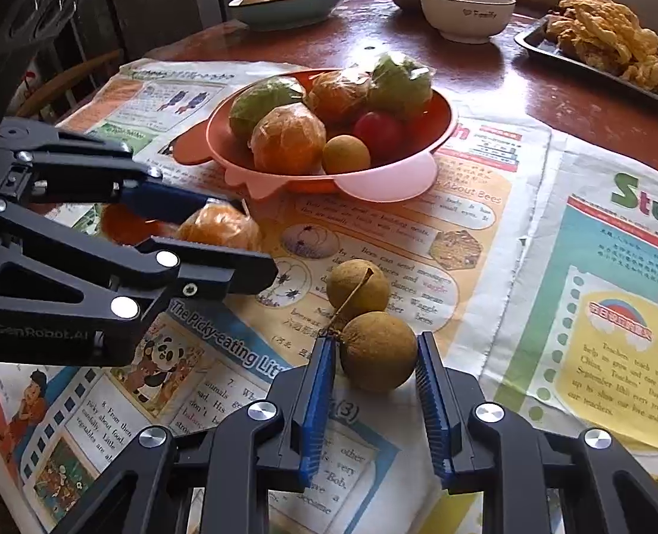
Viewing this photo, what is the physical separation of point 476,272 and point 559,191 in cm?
8.2

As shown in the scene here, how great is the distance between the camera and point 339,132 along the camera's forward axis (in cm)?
22.4

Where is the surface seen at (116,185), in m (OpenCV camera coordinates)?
(-0.096, -0.035, 0.140)

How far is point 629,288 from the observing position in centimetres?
12.9

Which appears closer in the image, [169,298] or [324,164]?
[169,298]

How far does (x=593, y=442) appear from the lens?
56mm

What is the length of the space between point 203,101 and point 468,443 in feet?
1.108

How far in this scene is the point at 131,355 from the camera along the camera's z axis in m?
0.088

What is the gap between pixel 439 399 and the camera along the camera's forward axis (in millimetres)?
83

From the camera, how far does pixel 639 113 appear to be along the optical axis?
9.05 inches

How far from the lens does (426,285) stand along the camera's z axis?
0.490 feet

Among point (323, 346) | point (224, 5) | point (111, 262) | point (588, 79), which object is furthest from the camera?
point (224, 5)

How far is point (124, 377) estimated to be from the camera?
0.141 metres

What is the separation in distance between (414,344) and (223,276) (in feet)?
0.225

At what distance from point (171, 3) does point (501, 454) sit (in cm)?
108.7

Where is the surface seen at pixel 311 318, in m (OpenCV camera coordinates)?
(-0.007, 0.021, 0.148)

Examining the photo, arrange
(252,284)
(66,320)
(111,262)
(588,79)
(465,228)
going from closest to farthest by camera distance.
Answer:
(66,320) < (111,262) < (252,284) < (465,228) < (588,79)

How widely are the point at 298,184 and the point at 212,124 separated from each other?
0.098 meters

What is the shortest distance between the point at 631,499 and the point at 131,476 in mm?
100

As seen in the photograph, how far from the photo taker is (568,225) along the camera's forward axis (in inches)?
6.21

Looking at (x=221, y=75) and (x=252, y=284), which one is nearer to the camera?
(x=252, y=284)

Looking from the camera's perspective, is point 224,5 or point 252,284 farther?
point 224,5

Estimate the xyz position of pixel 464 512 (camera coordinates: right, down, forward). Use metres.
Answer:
(0.041, 0.081, 0.093)
